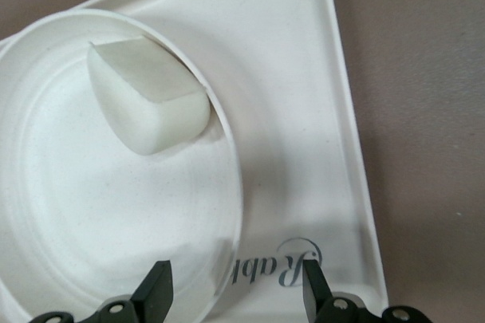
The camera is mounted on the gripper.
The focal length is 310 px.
sideways and up-down fingertip shift to the tray @ 303,87 ... right: 1.4 in, then up: 3.8 in
pixel of the bun ... 147,99
the plate @ 80,231 side-to-side offset from the fingertips ... left: 4.5 in
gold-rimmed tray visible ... N
